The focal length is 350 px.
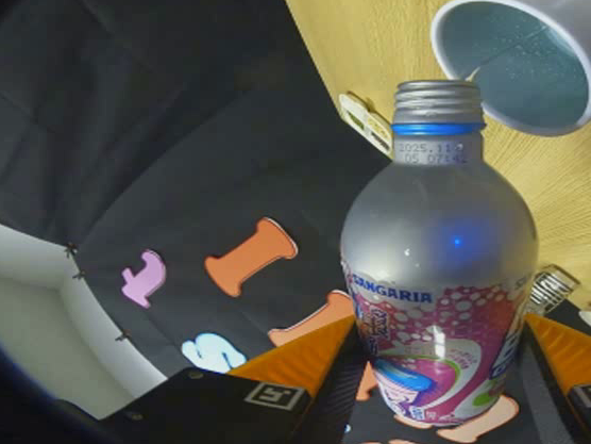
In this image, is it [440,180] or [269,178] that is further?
[269,178]

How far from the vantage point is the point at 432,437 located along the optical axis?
60.8 cm

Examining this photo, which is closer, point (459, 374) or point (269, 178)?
point (459, 374)

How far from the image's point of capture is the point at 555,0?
0.178ft

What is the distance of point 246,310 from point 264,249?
0.148 meters

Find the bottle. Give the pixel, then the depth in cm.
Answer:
[438,269], 8.3 cm

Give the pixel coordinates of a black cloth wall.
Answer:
(167, 78)

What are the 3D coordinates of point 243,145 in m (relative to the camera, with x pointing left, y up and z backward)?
(0.111, 0.170, -0.689)

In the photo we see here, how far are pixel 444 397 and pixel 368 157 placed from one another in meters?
0.583

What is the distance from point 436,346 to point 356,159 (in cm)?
58.3

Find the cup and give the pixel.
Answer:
[559,51]

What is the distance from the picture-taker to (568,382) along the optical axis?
0.064 m

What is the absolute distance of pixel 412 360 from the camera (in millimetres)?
101

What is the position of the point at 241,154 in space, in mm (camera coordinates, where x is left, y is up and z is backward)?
(114, 148, -690)

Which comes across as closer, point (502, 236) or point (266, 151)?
point (502, 236)

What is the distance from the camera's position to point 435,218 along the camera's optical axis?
84 mm

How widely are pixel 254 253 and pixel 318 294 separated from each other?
0.150 m

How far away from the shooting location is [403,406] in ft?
0.388

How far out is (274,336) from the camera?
2.196 ft

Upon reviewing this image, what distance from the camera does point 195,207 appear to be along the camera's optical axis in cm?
71.0
